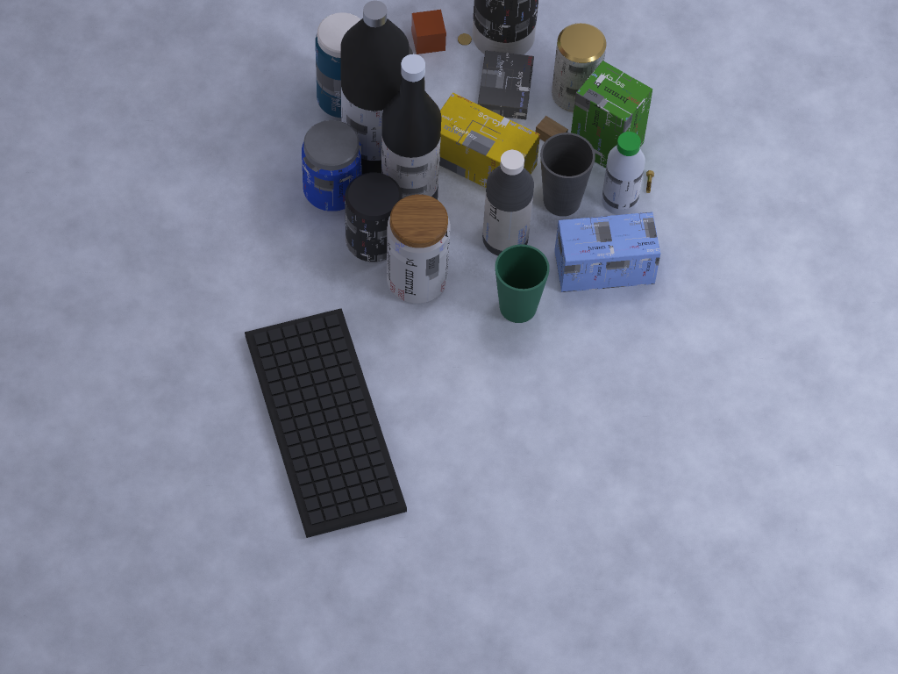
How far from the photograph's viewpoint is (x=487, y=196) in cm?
324.8

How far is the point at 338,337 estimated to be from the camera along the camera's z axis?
3.248 m

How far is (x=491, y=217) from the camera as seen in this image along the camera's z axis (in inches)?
128.71

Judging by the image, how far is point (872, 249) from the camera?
3.359 m

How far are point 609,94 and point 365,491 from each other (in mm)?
627

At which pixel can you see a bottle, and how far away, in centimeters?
[370,78], 319.7 centimeters

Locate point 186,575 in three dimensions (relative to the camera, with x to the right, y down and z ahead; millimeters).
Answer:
(-323, 293, 3093)

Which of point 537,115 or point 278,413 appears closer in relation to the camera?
point 278,413

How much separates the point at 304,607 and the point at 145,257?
547 millimetres

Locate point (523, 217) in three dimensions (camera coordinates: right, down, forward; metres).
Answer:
(0.096, -0.155, 3.262)

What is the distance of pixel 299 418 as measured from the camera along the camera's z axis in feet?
10.458

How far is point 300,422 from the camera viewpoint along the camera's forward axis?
125.37 inches

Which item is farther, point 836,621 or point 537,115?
point 537,115

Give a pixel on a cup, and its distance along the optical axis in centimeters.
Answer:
(520,281), 328.8 centimeters

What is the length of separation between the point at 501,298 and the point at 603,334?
0.146 m

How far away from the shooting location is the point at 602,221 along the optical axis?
327.6 centimetres

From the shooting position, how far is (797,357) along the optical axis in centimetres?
327.2

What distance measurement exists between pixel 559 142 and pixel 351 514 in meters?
0.580

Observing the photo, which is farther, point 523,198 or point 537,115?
point 537,115
